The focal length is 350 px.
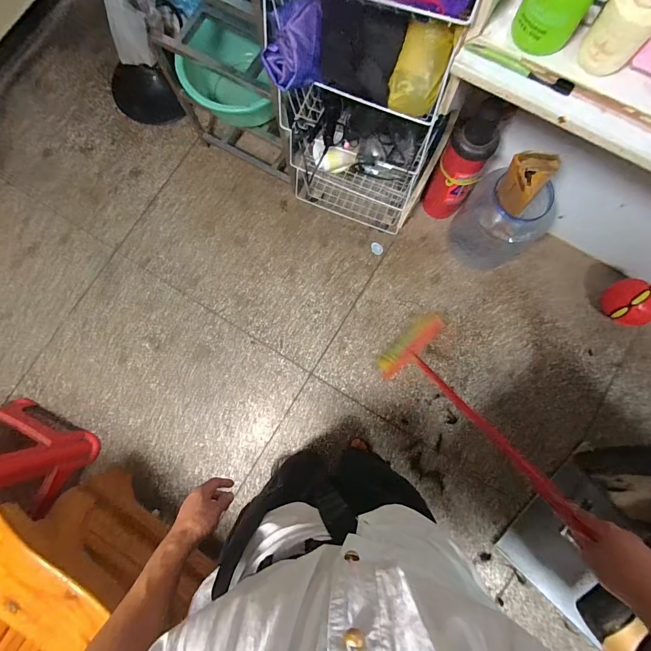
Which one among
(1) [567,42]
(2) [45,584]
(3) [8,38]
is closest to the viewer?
(1) [567,42]

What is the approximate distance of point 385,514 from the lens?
429 millimetres

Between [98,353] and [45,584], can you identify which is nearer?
[45,584]

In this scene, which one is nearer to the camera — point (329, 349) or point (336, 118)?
point (336, 118)

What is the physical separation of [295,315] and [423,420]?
0.58 metres

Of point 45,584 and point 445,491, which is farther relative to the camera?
point 445,491

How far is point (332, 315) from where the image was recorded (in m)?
1.29

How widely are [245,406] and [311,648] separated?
1087 millimetres

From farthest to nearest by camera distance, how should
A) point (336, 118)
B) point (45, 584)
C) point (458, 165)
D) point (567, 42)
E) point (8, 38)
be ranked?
1. point (8, 38)
2. point (458, 165)
3. point (336, 118)
4. point (45, 584)
5. point (567, 42)

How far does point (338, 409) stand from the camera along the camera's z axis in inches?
48.41

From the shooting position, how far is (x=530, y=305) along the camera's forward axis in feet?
4.14

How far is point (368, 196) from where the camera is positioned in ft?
4.19

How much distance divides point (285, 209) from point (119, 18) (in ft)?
2.26

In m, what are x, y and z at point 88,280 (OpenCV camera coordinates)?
(-0.900, -0.168, 1.329)

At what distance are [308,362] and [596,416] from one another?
3.303 feet

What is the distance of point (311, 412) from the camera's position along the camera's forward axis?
1.23 meters

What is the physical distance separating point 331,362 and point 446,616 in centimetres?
105.8

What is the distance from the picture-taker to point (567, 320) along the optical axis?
4.127 feet

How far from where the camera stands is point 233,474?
3.958 feet

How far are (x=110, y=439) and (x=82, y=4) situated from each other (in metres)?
1.79

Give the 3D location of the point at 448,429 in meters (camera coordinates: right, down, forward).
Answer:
(0.421, 0.358, 1.206)

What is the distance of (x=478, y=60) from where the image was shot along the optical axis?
59.9 cm

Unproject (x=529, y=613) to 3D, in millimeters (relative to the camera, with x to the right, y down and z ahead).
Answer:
(632, 896, 1097)
